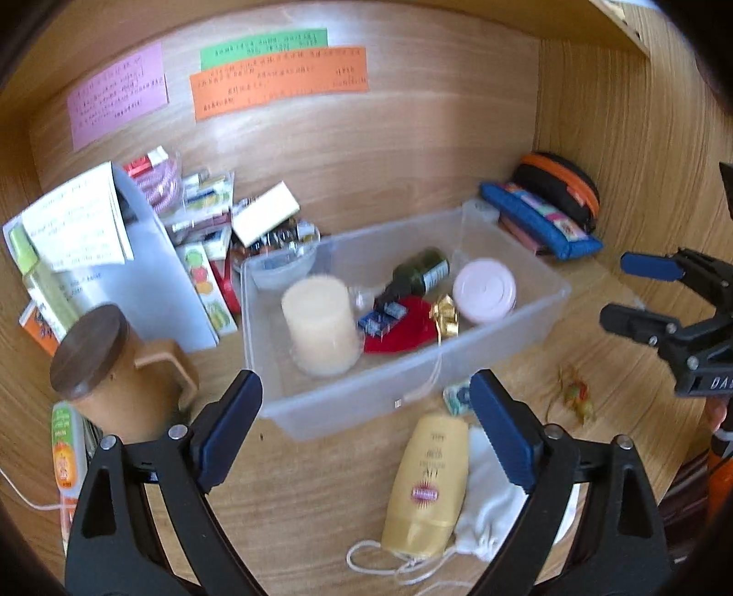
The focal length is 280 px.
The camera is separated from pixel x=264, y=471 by 174 millimetres.
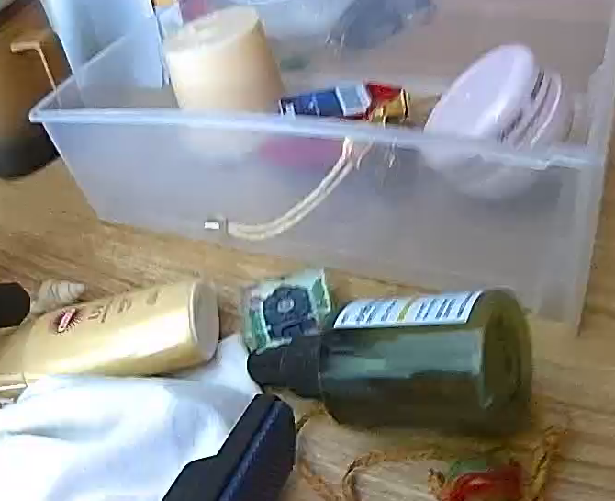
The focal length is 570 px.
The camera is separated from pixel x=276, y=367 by 188 millimetres.
